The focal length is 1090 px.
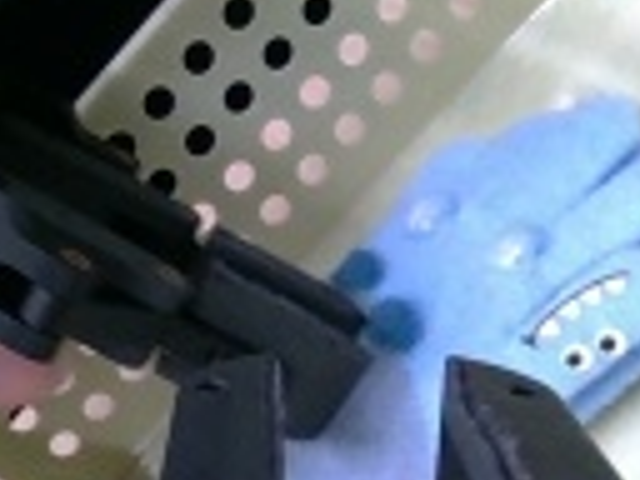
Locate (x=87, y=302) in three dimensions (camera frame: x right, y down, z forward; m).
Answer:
(-0.043, 0.012, 0.197)

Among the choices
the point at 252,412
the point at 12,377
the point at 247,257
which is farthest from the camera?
the point at 247,257

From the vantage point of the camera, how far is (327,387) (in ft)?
0.726

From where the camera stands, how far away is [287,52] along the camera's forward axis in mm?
289

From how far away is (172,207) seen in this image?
0.245 meters

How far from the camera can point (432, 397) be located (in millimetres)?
232

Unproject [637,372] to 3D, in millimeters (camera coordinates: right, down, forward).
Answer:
(64, 27, 223)

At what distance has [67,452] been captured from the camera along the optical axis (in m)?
0.303

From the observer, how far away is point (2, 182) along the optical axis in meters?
0.192

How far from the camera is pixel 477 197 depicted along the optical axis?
260mm

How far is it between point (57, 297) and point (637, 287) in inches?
4.49

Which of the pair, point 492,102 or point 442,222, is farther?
point 492,102

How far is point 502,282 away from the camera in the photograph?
23.7 cm

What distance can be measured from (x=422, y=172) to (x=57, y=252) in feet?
0.388

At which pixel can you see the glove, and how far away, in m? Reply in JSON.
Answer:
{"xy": [532, 277], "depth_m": 0.235}

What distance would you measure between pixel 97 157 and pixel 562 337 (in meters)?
0.110

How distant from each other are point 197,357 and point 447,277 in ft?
0.208

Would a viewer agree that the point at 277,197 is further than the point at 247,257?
Yes
